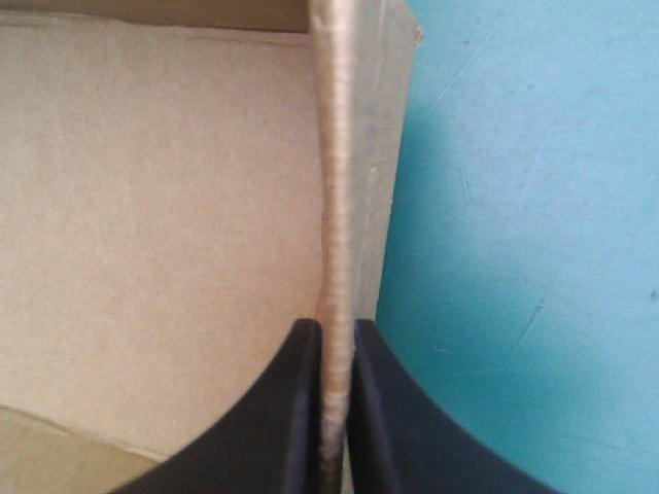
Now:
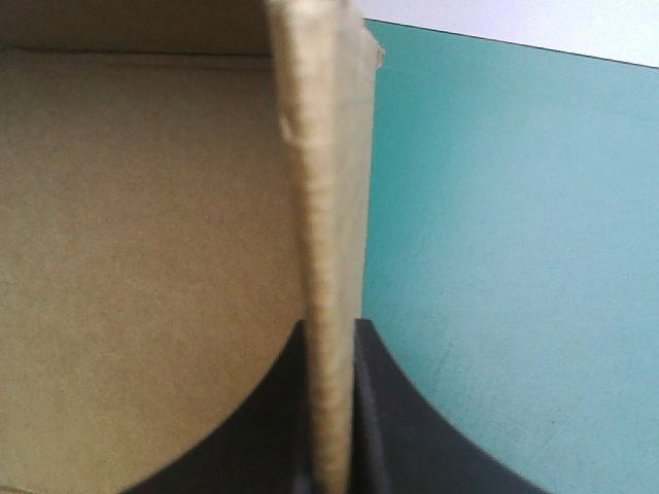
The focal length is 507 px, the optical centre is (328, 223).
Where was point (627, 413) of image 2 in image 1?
out of view
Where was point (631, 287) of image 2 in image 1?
out of view
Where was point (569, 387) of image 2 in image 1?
out of view
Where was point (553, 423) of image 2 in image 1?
[462, 27]
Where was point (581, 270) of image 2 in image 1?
out of view
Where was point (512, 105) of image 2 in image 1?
out of view
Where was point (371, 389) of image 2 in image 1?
on the gripper
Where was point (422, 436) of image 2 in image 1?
on the gripper
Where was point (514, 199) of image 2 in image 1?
out of view
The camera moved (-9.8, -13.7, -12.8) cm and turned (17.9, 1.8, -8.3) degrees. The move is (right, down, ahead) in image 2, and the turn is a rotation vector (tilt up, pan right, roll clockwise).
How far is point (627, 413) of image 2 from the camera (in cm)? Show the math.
In image 1: out of view, so can't triangulate
Depth: about 33.7 cm
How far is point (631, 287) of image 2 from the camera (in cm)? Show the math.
In image 1: out of view, so can't triangulate
Depth: about 37.0 cm
